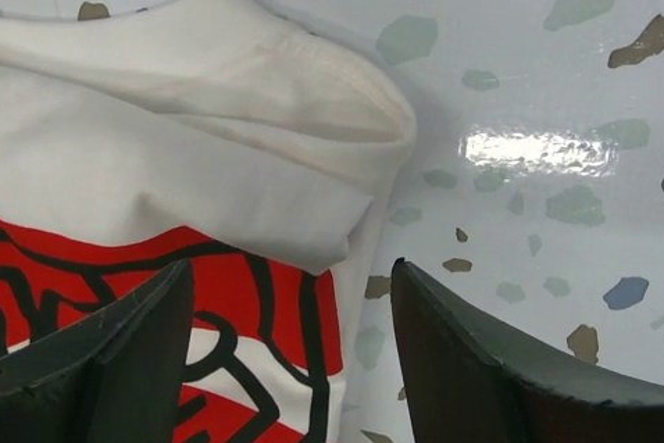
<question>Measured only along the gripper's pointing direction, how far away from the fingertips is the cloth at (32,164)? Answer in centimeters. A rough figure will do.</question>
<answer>4 cm</answer>
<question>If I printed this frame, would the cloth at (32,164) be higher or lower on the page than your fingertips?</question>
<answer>higher</answer>
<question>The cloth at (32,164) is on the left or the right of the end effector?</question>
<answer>left</answer>
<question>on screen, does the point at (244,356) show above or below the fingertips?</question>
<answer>below</answer>
